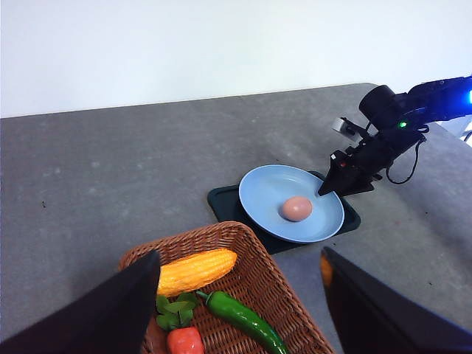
Along the viewing direction, how far away is the blue plate at pixel (266, 186)? Measure in m. Return JSON. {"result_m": 0.682}
Tell me how far into the scene the green pepper at pixel (222, 305) sits, measured from the camera. Measure in m. Return JSON. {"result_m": 0.432}
What's the depth to the yellow corn cob at pixel (192, 272)? Measure in m. Return JSON. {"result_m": 0.445}
Find the true width of the egg at pixel (297, 208). Measure in m. Return JSON. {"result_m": 0.056}
Find the distance between the woven wicker basket at pixel (254, 282) and the camera. Measure in m. Return JSON. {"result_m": 0.483}
